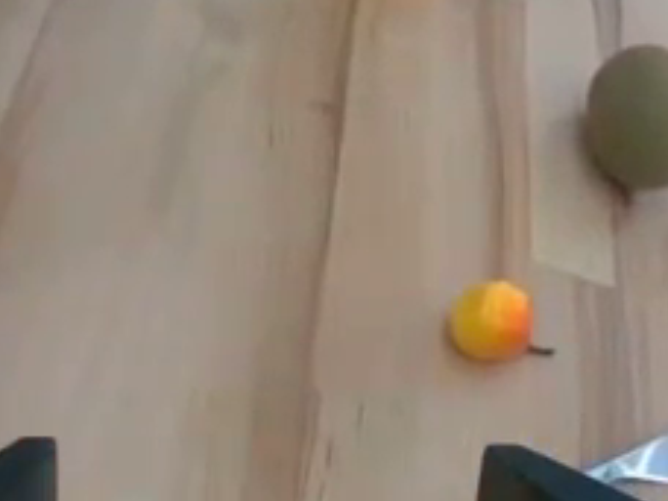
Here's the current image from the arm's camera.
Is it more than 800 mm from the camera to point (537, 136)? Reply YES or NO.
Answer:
NO
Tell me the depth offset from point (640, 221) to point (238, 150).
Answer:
-71 mm
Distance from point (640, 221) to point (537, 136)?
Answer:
62 mm
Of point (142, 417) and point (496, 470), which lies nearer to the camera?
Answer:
point (496, 470)
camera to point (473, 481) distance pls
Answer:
355 mm
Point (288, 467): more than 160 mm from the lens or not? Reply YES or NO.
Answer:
YES
